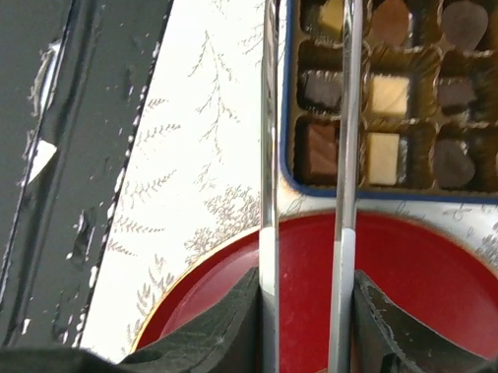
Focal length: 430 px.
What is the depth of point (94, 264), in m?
0.299
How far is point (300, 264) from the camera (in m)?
0.303
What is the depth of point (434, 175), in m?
0.258
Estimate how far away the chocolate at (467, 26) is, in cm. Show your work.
Actual size ≈ 3.0 cm
Edges: (443, 12), (483, 35)
Size in pixels = √((483 - 443)² + (35 - 12)²) = 46 px
Depth = focal length · actual size / size in pixels = 430 · 3.0 / 46 = 28.0 cm
